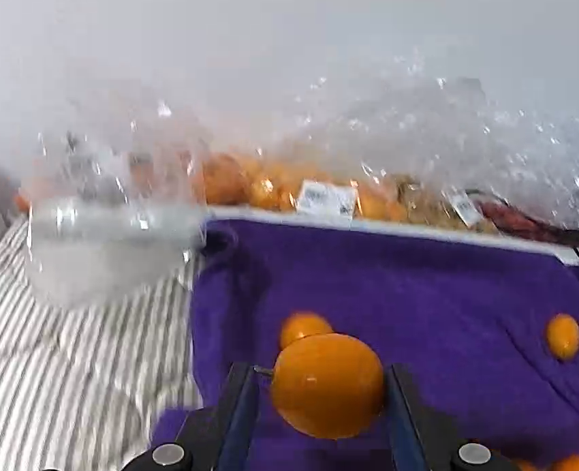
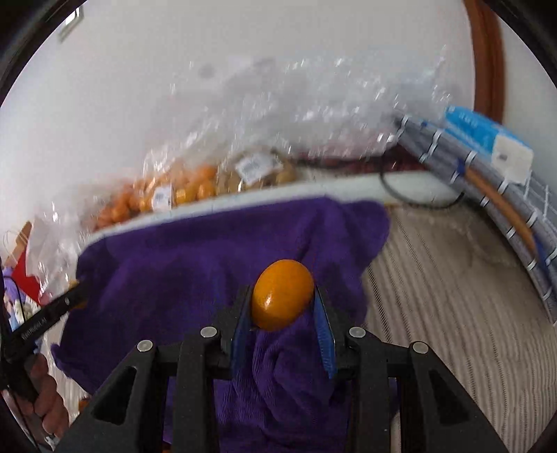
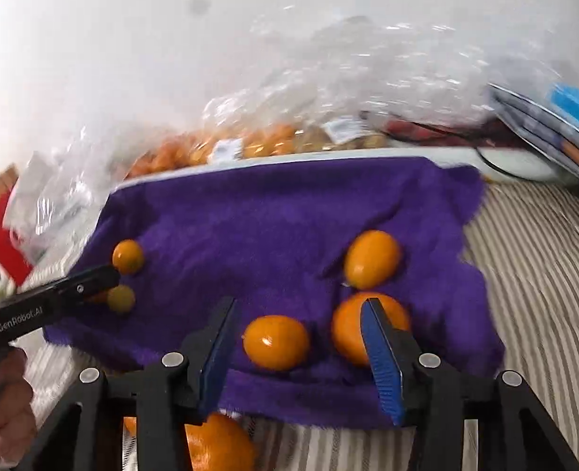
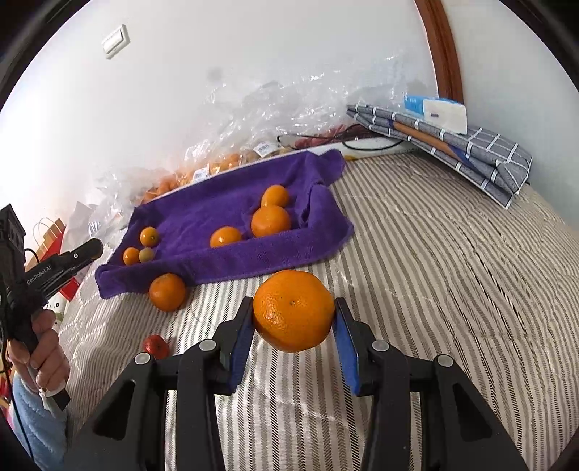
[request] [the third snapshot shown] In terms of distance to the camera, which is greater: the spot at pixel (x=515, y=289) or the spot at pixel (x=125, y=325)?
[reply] The spot at pixel (x=125, y=325).
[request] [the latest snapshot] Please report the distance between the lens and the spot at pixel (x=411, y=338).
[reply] 127 millimetres.
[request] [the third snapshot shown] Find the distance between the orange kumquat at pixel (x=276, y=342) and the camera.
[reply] 144 millimetres.
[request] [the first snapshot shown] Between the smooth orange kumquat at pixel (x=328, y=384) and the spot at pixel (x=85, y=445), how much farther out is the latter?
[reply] 86 millimetres.
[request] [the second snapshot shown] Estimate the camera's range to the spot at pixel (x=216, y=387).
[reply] 124 millimetres.
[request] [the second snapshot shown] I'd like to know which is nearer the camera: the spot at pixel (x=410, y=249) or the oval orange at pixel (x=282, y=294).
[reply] The oval orange at pixel (x=282, y=294).
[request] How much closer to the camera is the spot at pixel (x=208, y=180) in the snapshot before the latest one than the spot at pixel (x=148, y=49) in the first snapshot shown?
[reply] 114 millimetres.
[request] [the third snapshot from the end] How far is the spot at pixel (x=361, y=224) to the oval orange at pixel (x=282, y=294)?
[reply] 110 millimetres.
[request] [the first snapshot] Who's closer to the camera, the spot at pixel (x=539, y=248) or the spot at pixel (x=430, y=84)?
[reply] The spot at pixel (x=539, y=248).
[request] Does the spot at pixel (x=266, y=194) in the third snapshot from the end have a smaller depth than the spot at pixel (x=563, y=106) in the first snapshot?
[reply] Yep.
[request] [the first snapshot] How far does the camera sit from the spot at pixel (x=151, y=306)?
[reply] 299 millimetres.
